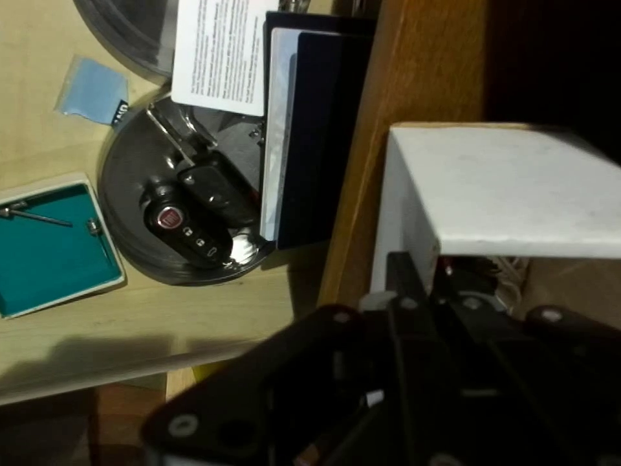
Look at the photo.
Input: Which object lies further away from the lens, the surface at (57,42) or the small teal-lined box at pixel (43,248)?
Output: small teal-lined box at pixel (43,248)
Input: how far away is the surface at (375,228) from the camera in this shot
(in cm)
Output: 22.5
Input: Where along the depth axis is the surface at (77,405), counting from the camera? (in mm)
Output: 1590
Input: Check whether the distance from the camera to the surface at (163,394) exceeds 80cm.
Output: Yes.
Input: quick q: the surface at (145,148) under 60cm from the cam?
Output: Yes.
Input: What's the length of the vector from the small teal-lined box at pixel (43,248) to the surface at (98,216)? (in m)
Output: 0.036
